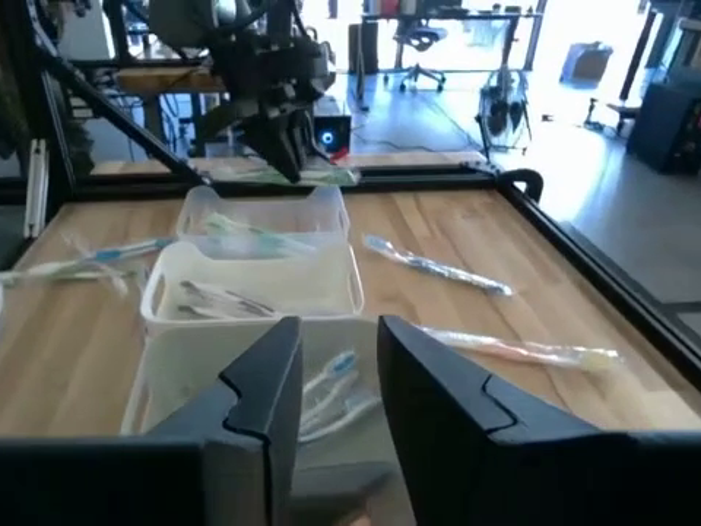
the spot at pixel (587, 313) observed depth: 55.9 centimetres
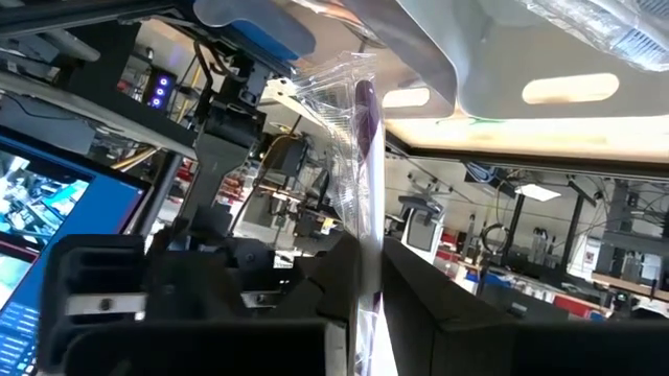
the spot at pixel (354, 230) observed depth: 11.0 centimetres
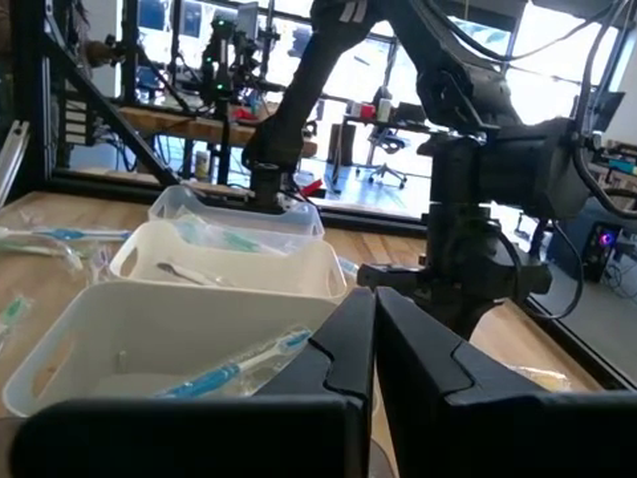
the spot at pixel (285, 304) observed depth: 34.7 centimetres
